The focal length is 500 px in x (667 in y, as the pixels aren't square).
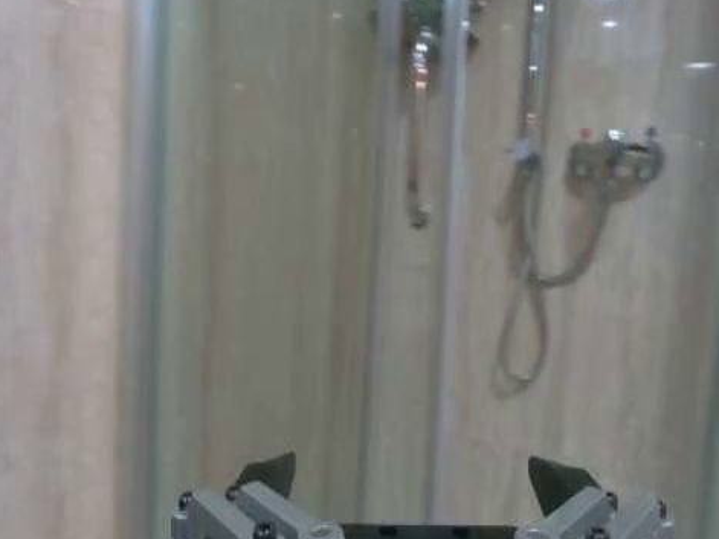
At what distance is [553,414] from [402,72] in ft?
2.899

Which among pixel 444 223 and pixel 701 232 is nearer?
pixel 444 223

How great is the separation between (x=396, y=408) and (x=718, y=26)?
1048mm

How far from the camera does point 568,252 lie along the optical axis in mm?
1208

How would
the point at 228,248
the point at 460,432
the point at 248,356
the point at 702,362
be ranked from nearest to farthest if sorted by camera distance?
the point at 248,356 < the point at 228,248 < the point at 702,362 < the point at 460,432

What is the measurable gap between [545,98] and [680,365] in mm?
577

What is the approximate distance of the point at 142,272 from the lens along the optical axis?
0.732 metres

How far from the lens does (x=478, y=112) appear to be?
1293 mm

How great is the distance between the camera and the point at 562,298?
1.211 m

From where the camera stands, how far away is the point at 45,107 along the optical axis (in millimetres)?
633

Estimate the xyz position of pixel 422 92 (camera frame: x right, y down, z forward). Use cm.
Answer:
(7.2, -15.1, 57.3)

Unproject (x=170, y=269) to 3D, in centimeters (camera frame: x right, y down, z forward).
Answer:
(-27.4, 0.1, 74.2)

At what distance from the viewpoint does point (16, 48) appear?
60.4 centimetres

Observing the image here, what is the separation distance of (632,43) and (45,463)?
1.307m

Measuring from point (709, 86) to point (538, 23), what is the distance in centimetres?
40.4

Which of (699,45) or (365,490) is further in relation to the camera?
(699,45)

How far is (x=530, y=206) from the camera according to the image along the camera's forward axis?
1.252 metres

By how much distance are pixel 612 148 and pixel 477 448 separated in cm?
65.3

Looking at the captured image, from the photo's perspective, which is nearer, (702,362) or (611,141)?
(702,362)

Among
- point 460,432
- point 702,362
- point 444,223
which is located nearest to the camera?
point 444,223

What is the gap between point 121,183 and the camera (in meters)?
0.719

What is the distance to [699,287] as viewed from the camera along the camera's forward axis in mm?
1074

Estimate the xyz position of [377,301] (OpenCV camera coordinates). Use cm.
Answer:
(2.3, 2.9, 58.8)
